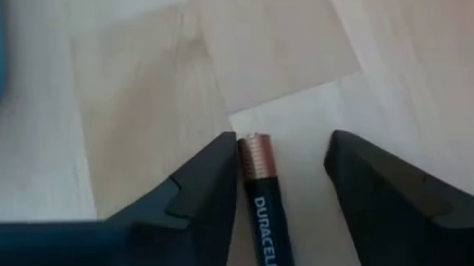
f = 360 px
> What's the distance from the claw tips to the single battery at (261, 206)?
2.6cm
